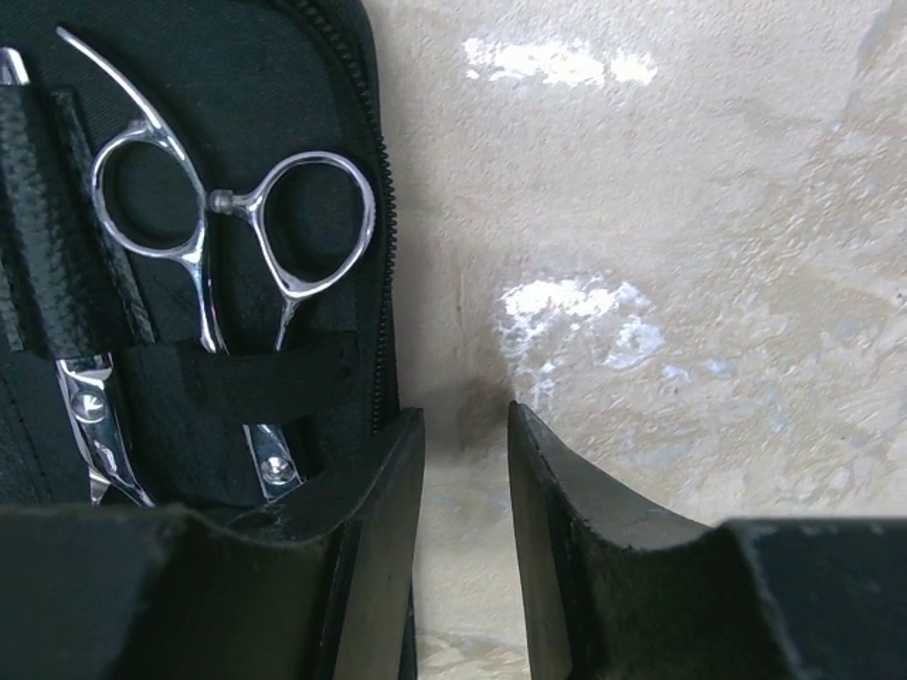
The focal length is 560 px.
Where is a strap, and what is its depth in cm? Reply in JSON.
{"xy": [285, 386], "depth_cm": 13.4}
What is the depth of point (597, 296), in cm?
14.2
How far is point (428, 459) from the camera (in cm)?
15.7
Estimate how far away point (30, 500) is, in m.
0.148
